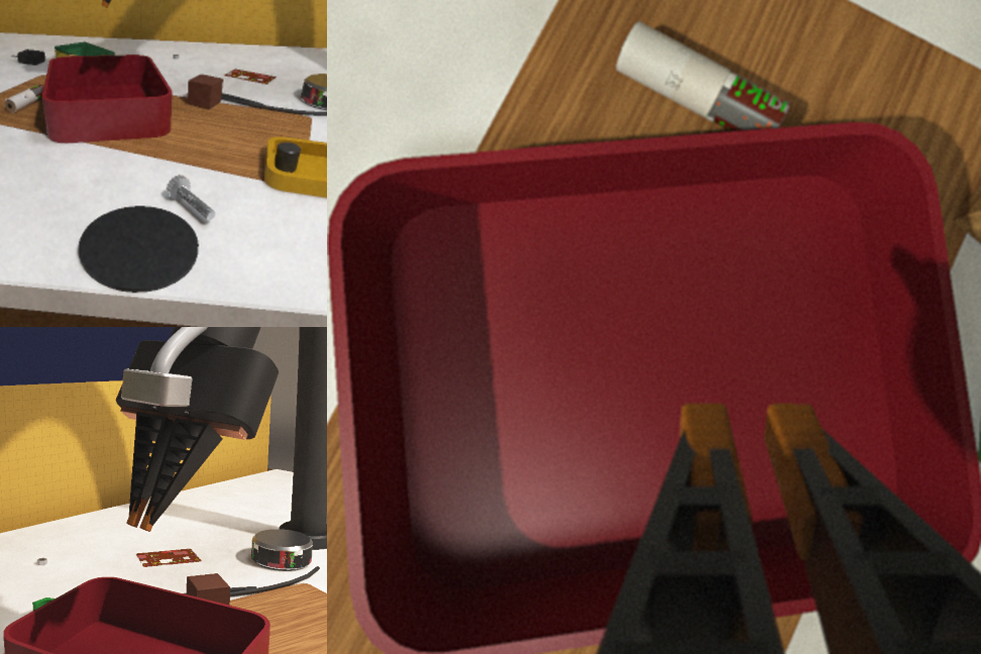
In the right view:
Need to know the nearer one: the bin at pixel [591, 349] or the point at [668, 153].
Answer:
the point at [668, 153]
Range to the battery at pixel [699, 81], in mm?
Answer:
roughly 237 mm
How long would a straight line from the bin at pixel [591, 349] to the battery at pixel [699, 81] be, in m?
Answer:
roughly 0.115 m
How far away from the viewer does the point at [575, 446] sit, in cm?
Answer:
roughly 24.3 cm
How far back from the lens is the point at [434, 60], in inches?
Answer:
roughly 9.7 in
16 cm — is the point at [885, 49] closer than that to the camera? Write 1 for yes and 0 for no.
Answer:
0
